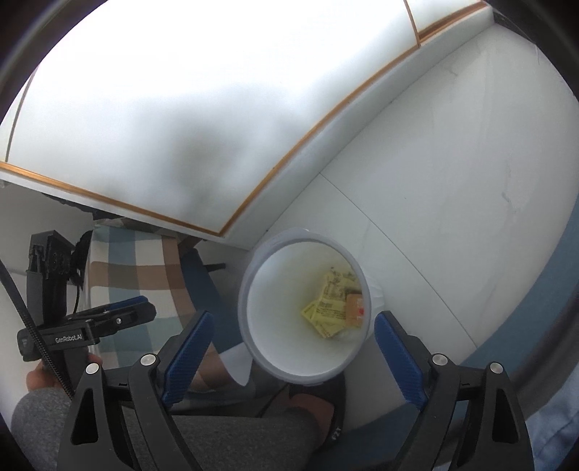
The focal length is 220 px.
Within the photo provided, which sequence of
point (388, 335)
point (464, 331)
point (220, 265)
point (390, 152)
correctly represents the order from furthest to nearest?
point (220, 265) > point (390, 152) > point (464, 331) > point (388, 335)

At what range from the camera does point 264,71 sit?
0.291m

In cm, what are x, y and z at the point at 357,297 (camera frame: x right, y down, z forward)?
(12.3, 9.1, 42.1)

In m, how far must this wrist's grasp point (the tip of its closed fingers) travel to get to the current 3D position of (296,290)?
0.299

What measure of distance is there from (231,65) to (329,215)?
0.401m

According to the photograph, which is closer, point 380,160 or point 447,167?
point 447,167

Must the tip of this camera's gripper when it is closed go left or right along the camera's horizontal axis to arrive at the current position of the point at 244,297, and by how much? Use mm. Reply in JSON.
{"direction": "left", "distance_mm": 79}

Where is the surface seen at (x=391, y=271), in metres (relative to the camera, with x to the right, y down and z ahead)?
(0.202, 0.044, 0.437)

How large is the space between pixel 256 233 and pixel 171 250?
0.807 feet

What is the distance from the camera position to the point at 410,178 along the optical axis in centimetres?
44.2

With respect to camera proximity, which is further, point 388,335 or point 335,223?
point 335,223

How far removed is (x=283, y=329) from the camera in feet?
1.271

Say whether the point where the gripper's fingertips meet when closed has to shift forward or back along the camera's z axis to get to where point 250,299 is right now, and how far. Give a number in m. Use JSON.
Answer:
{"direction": "forward", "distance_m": 0.208}

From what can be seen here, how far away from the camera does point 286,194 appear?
0.564 m

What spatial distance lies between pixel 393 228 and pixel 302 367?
1.099ft

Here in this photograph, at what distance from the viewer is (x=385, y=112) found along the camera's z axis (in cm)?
49.6

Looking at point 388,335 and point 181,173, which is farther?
point 181,173

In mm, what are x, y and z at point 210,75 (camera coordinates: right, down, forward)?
(-133, -277, 253)

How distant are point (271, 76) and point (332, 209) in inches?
13.36

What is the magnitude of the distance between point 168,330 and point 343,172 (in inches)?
20.64

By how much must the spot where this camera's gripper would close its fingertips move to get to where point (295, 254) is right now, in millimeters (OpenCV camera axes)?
(-1, -31, 210)

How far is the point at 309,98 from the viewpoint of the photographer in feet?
1.239

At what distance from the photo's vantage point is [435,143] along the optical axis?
414mm

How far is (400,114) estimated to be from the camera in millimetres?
472

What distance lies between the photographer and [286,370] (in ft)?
0.917

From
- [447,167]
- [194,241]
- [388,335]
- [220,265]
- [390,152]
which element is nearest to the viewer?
[388,335]

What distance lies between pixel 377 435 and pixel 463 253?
1.290 ft
